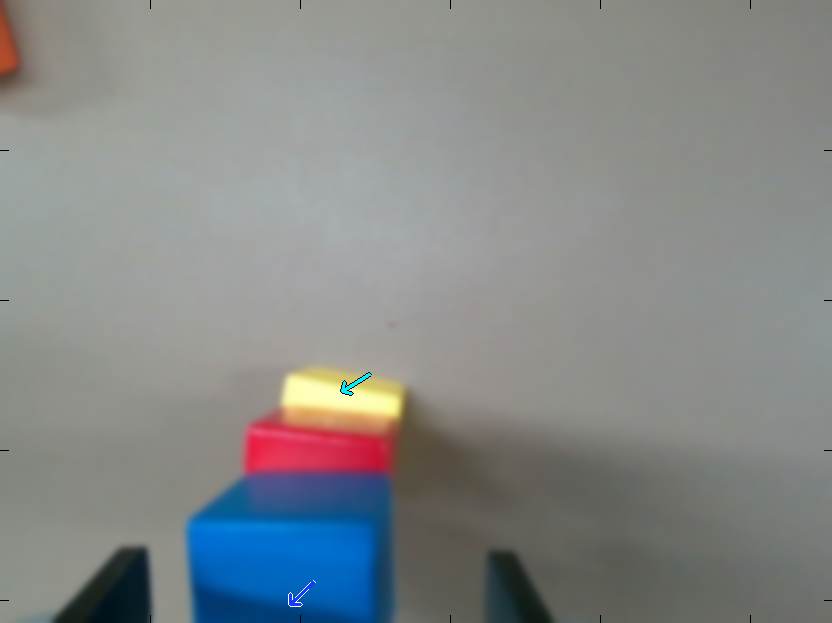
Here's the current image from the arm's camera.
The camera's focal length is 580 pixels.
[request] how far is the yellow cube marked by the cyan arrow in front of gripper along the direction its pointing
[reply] 8.5 centimetres
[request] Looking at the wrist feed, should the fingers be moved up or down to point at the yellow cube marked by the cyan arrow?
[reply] up
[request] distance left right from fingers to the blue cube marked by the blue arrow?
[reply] left 0.6 centimetres
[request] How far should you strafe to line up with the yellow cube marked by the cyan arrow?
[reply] right 0.3 centimetres
